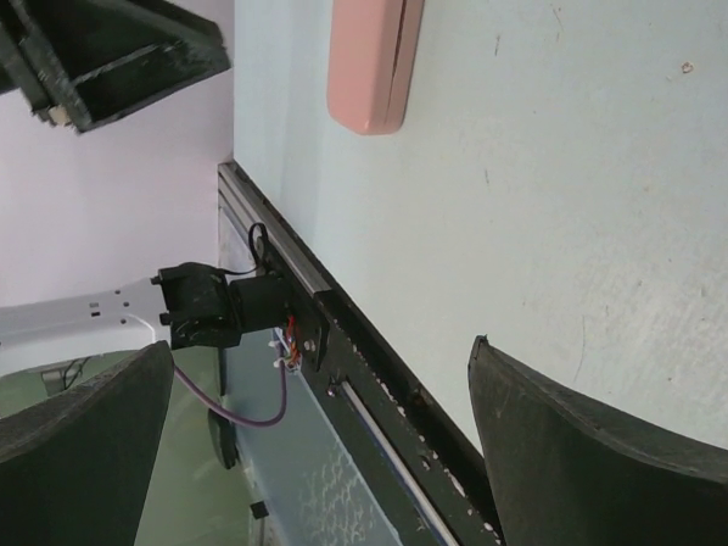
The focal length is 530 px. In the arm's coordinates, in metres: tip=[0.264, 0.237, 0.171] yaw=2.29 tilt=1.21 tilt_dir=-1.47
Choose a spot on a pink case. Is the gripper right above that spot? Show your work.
Pink case: at (375, 24)
Where the gripper would land: (676, 283)
Gap right in the image ≈ -0.191 m
Gap up in the image ≈ 0.119 m
Image right, in the arm's axes = (cos(yaw), sin(yaw)) = (cos(2.29), sin(2.29)) = (-0.659, 0.752)
Image up, in the arm's axes = (-sin(yaw), cos(yaw)) = (-0.752, -0.659)
Move = gap right × image right + gap up × image up = -0.191 × (-0.659, 0.752) + 0.119 × (-0.752, -0.659) = (0.036, -0.222) m
Target = tip + move = (0.264, 0.237) + (0.036, -0.222) = (0.300, 0.015) m
Length of the move = √(0.036² + (-0.222)²) = 0.225 m
Lined up (within 0.02 m)? 0.225 ≥ 0.02, so no
